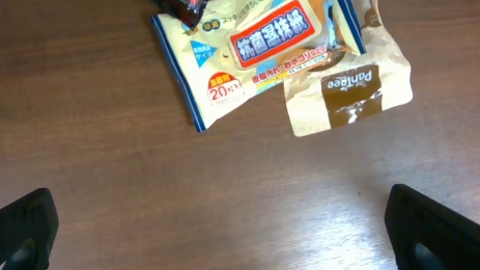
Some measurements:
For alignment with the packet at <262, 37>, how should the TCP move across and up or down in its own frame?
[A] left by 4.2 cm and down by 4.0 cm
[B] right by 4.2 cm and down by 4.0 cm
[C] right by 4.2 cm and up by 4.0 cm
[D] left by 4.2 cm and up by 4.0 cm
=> B
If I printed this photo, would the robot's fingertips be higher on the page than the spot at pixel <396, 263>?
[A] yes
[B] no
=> A
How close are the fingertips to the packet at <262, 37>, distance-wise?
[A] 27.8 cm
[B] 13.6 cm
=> A
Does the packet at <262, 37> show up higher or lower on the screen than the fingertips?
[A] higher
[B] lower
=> A
